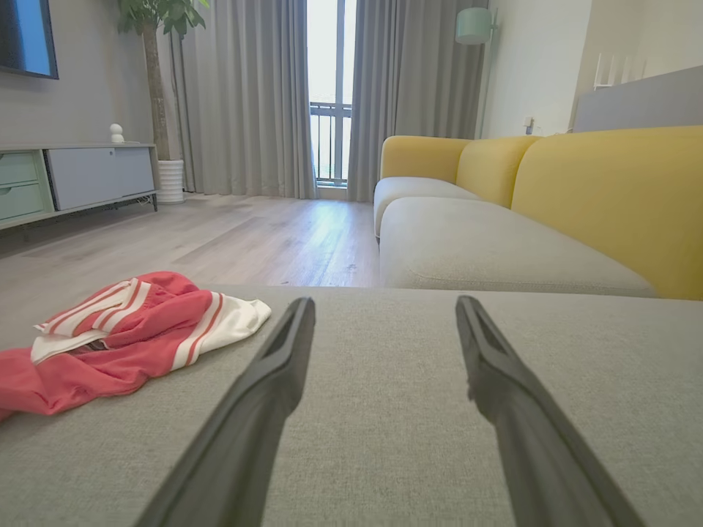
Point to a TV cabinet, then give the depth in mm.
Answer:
(25, 184), 1823 mm

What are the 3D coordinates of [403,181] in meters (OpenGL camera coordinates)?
(0.351, 0.555, -2.418)

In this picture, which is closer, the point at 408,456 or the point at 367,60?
the point at 408,456

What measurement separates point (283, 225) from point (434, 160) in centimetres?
128.7

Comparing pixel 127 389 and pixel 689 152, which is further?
pixel 689 152

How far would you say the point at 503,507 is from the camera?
0.194 metres

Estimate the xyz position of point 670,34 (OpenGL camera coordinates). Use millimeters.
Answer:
(1382, 1004, -1413)

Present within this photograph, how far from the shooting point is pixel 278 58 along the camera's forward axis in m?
3.592

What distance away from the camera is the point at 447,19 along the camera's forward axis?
3.382 metres

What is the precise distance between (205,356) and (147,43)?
352.8 cm

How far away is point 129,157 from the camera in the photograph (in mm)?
2564

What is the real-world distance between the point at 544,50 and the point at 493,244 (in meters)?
1.950

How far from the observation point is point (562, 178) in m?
1.229

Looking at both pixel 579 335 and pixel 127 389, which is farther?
pixel 579 335

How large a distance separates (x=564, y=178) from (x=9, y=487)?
4.745 feet

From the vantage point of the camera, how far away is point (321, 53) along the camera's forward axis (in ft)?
12.080

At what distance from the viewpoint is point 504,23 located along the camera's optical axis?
2.881 metres

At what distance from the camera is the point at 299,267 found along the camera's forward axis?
5.799ft
